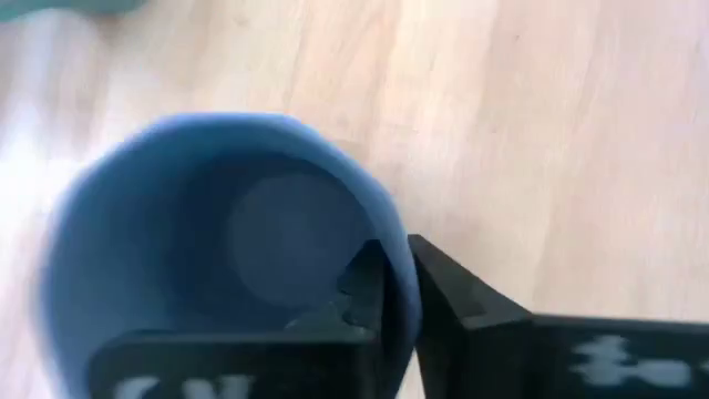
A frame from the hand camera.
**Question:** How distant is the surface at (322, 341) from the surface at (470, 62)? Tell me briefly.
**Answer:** Best guess: 17.5 cm.

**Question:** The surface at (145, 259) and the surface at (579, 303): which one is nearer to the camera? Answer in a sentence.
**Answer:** It's the surface at (145, 259).

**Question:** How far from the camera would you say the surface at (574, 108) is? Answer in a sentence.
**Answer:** I'd say 17.4 cm.

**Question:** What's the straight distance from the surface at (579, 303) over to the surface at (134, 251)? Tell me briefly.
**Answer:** ~19.0 cm

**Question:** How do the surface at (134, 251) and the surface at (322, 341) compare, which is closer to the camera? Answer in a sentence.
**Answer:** The closer one is the surface at (322, 341).

